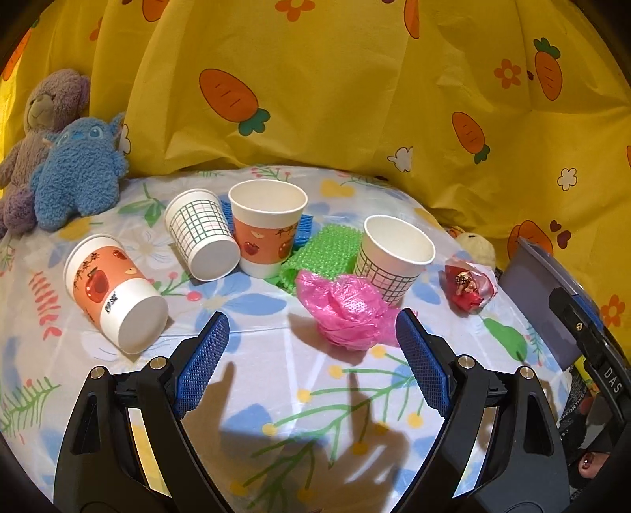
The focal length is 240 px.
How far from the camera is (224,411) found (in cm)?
12.4

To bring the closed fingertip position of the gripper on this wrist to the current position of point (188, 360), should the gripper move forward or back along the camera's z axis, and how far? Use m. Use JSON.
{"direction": "back", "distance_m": 0.057}

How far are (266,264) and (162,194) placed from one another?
0.239 m

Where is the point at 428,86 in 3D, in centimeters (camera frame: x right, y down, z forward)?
(25.1, -35.6, 38.3)

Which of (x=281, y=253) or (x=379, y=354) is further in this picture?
(x=281, y=253)

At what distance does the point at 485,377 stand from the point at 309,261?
177 mm

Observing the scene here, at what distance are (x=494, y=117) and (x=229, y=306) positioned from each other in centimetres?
70.5

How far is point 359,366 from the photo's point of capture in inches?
6.83

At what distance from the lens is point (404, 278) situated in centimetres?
18.3

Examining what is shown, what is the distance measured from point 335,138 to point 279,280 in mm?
303

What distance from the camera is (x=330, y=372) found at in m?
0.165

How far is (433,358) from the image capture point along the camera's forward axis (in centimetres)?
7.4

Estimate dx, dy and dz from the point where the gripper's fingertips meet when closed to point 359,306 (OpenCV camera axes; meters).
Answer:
(0.032, 0.002, 0.025)

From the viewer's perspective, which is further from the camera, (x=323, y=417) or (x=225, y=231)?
(x=225, y=231)

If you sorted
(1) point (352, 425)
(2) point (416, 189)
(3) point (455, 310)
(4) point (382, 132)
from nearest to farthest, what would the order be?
(1) point (352, 425), (3) point (455, 310), (4) point (382, 132), (2) point (416, 189)

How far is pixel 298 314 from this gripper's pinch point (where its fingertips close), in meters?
0.081

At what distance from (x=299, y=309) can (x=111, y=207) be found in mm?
327

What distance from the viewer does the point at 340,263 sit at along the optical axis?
0.234 m

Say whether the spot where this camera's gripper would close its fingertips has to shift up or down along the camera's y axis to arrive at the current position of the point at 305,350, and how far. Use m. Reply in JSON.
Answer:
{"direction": "down", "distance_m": 0.043}

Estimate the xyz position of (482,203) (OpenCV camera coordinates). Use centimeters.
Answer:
(49.8, -14.0, 56.4)

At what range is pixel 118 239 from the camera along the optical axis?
231 mm

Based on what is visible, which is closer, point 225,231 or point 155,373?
point 155,373

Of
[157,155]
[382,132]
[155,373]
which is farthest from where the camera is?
[382,132]

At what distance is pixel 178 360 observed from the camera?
7.3cm

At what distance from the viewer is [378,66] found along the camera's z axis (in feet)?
0.955

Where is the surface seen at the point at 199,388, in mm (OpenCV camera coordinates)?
(-44, 54, 76)

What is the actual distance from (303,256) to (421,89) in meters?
0.429
